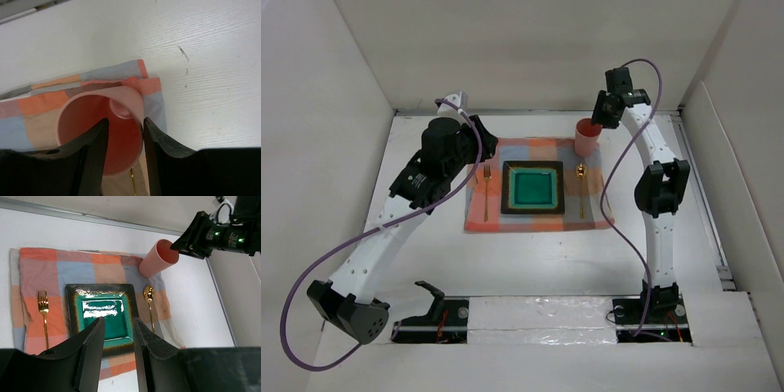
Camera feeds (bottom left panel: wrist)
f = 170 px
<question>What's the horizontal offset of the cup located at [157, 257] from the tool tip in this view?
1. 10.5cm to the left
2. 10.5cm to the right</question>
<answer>2</answer>
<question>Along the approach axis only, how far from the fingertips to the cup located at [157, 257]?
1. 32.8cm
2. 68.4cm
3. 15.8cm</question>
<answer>1</answer>
